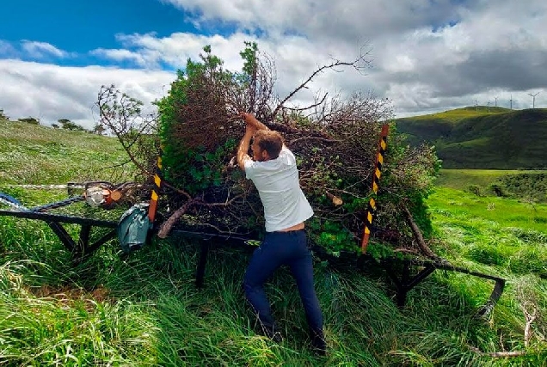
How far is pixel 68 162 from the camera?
16.7 metres

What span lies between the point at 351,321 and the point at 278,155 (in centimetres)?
229

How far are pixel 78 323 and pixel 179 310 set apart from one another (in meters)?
1.03

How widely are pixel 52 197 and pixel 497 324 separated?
7.82 m

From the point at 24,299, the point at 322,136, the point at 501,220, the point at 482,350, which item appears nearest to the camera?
the point at 24,299

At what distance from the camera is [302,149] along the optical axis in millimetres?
6340

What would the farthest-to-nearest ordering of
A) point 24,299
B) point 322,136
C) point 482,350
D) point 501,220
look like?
point 501,220 → point 322,136 → point 482,350 → point 24,299

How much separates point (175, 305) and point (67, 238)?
7.02ft

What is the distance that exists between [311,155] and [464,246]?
5957mm

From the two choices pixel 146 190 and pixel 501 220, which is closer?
pixel 146 190

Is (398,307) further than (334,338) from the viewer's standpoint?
Yes

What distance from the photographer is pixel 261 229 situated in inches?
224

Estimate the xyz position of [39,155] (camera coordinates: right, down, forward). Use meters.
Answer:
(-9.65, -1.17, 18.11)

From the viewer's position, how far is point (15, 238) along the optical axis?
235 inches

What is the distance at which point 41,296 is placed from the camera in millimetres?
4957

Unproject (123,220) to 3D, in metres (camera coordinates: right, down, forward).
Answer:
(-1.90, 0.47, 5.56)

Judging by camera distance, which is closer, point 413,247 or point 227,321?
point 227,321

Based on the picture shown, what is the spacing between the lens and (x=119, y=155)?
23.7 metres

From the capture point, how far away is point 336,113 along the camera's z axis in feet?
21.4

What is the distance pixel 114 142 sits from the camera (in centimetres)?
3631

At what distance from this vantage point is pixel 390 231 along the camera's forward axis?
6.32 meters

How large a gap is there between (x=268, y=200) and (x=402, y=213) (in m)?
2.73

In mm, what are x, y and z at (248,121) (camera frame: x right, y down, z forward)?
(-307, -750, 5309)
